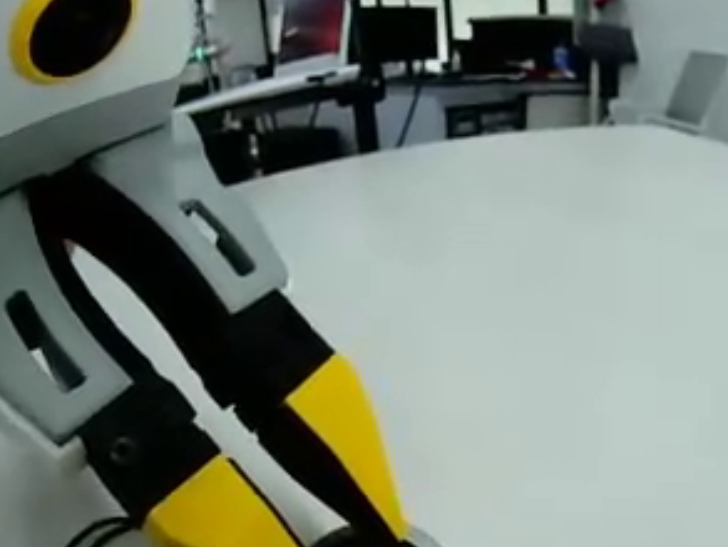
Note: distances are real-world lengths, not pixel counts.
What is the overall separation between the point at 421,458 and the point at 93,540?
0.122m

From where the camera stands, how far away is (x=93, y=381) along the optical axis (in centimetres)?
9.6

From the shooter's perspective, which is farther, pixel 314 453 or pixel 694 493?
pixel 694 493

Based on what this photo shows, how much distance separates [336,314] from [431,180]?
0.294 metres

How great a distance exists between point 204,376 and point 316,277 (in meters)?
0.200

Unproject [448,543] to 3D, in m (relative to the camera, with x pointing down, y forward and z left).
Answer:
(0.079, 0.140, -0.025)

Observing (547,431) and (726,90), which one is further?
(726,90)

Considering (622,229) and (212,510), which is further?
(622,229)

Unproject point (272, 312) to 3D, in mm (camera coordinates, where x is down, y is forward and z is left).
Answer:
(9, 127, 22)

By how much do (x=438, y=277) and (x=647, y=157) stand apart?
0.517m

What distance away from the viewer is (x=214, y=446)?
0.100 meters

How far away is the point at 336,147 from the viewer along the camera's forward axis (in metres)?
2.380

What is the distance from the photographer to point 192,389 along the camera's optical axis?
22.9 cm

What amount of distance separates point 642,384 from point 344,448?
0.152m

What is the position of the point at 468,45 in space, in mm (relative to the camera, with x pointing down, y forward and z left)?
(-1196, 2515, -520)

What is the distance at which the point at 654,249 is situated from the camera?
0.344 m

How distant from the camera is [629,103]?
6.880ft

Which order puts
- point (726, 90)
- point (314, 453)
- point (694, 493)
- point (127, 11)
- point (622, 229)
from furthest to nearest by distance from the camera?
point (726, 90), point (622, 229), point (694, 493), point (314, 453), point (127, 11)

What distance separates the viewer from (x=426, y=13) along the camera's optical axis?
98.20 inches

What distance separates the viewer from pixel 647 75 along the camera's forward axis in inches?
78.13

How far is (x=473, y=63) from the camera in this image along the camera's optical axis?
2.412m

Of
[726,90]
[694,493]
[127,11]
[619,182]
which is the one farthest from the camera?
[726,90]

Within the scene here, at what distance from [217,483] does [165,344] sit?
0.192m
